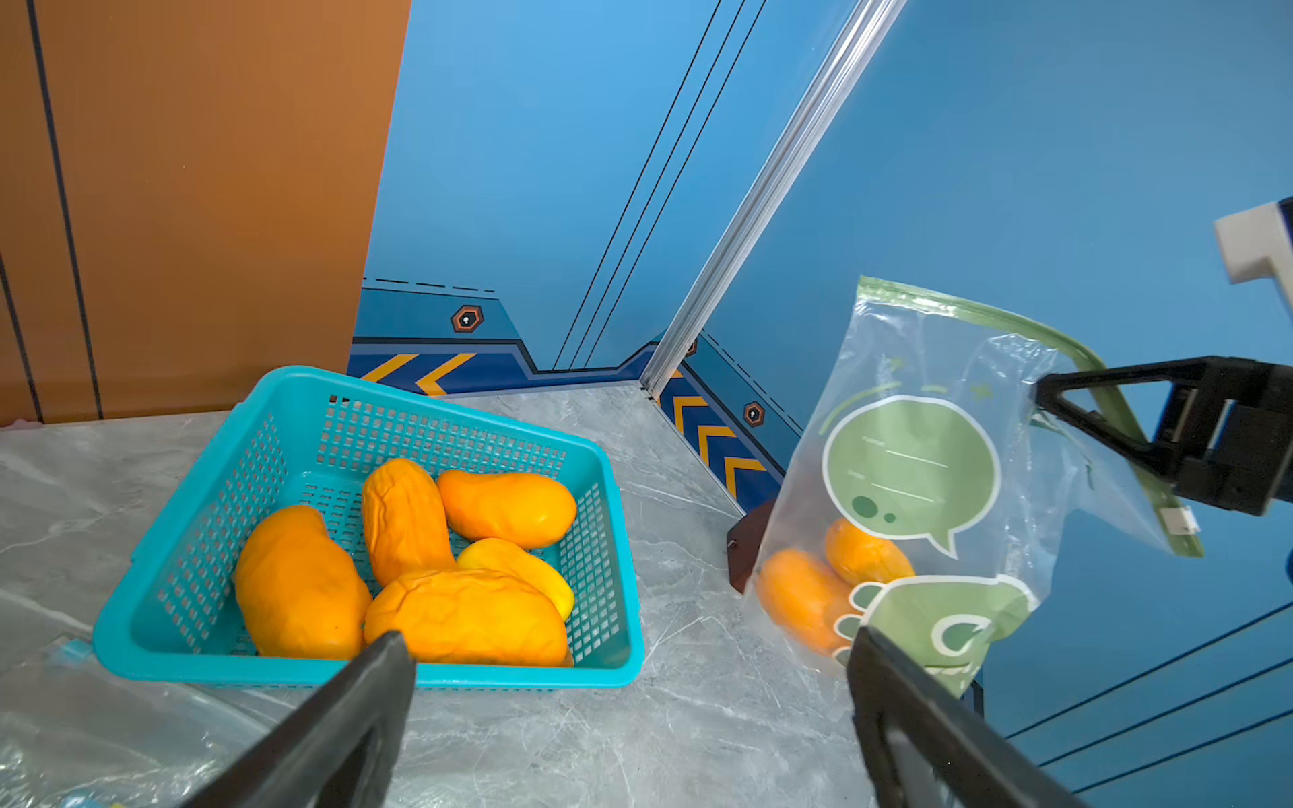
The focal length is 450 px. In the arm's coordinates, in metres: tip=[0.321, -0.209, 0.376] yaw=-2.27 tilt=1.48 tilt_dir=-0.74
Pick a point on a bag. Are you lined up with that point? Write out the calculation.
Bag: pixel (910, 476)
Spot straight below the gripper: below the image
Error right in the image ~ 0.231 m
Error up in the image ~ 0.188 m
Image right, in the arm's axes = (cos(yaw), sin(yaw)) = (cos(-2.27), sin(-2.27)) = (-0.644, -0.765)
Image up, in the arm's axes = (-sin(yaw), cos(yaw)) = (0.765, -0.644)
Move = error right * image right + error up * image up = 0.231 * (-0.644, -0.765) + 0.188 * (0.765, -0.644) = (-0.005, -0.298) m
Target = tip + move = (0.321, -0.209) + (-0.005, -0.298) = (0.316, -0.507) m
Length of the move = sqrt((-0.005)**2 + (-0.298)**2) = 0.298 m
Lined up (within 0.02 m)? 0.298 >= 0.02, so no
